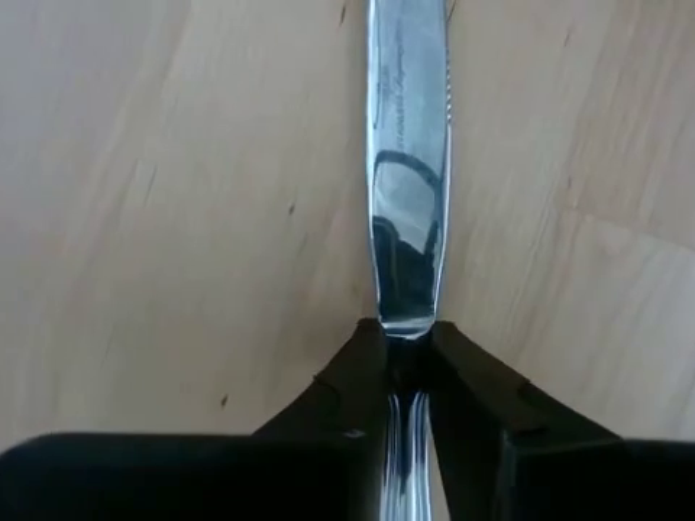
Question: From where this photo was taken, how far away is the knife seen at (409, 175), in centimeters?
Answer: about 9.1 cm

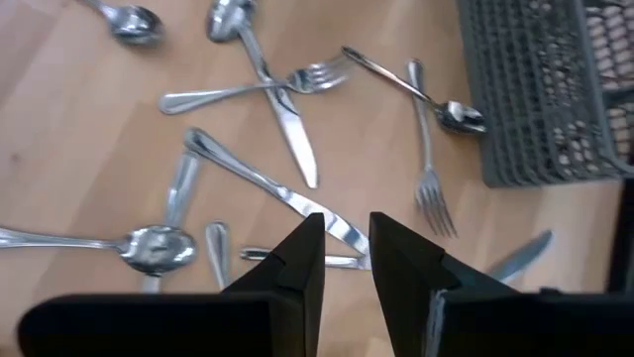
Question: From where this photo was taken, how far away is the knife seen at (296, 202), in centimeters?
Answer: about 30.3 cm

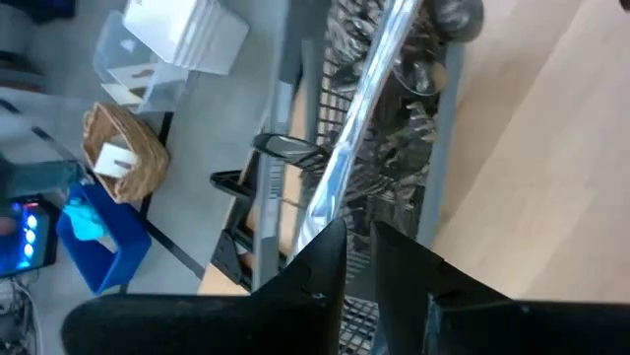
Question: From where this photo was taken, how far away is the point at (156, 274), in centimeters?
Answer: about 183.8 cm

